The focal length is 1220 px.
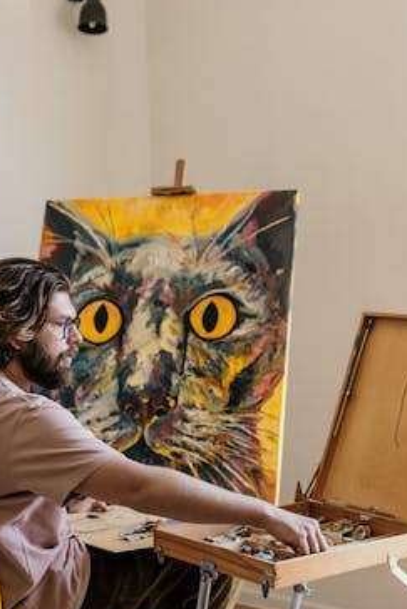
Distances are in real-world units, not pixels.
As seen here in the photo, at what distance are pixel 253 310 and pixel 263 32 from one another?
111 cm

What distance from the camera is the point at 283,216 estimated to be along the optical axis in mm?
2831

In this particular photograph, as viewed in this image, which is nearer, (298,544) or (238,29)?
(298,544)

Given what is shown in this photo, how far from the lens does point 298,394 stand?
357 centimetres

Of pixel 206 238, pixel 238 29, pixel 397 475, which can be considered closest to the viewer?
pixel 397 475

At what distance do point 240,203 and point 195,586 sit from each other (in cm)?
93

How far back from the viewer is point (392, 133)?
3305mm

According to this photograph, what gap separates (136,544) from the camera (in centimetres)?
239

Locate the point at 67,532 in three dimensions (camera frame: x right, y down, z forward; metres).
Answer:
(-0.27, 0.46, 2.42)

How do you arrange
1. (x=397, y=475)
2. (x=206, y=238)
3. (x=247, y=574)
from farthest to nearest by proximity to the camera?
(x=206, y=238) → (x=397, y=475) → (x=247, y=574)

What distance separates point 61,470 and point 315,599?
5.39 ft

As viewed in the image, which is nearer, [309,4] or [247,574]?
[247,574]

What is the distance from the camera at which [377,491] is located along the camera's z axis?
2467 millimetres

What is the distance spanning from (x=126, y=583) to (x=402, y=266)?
4.34 feet

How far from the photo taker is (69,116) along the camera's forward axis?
12.0ft

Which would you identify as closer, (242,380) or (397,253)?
(242,380)

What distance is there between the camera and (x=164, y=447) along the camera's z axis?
9.35 ft

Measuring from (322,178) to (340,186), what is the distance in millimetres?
69

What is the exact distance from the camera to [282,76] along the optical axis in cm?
354

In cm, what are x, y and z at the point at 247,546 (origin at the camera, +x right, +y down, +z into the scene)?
(8, 44, 221)

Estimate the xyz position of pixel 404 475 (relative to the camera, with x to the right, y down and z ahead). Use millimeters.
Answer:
(399, 341, 2426)

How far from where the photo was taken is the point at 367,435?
8.29ft

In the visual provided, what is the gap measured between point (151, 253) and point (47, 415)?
924 millimetres
